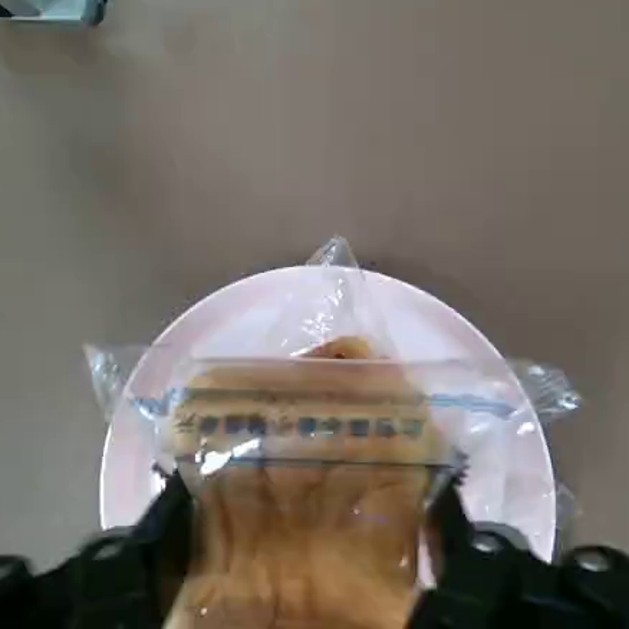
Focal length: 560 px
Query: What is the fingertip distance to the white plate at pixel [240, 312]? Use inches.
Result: Approximately 4.0 inches.
